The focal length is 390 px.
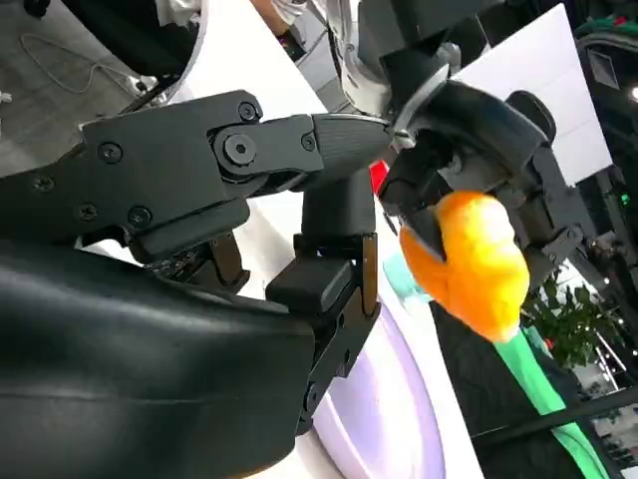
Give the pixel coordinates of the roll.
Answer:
(478, 260)

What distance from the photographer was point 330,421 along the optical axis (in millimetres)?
198

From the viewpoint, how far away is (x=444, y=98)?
194 millimetres

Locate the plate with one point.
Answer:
(384, 409)

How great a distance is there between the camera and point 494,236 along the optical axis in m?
0.171

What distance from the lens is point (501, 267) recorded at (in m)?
0.167

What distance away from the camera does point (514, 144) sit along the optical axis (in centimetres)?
18.2

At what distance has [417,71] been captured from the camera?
186 millimetres

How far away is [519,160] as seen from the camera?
18.3cm
